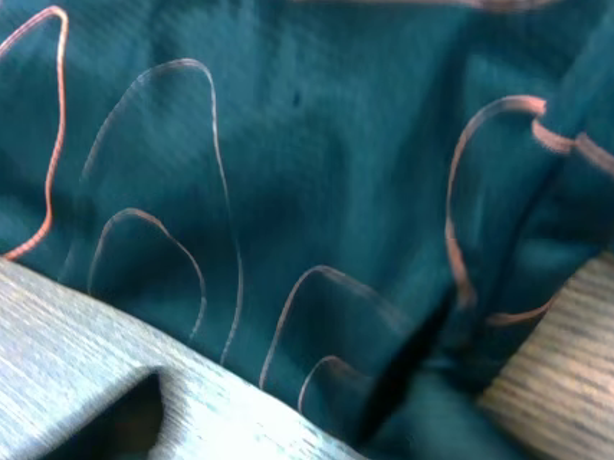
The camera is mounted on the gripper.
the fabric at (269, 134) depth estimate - 11.4 centimetres
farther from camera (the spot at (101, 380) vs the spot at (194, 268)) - the spot at (101, 380)
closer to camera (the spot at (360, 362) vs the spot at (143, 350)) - the spot at (360, 362)
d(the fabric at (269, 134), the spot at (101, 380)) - 10.5 centimetres
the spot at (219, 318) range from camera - 13.1 centimetres
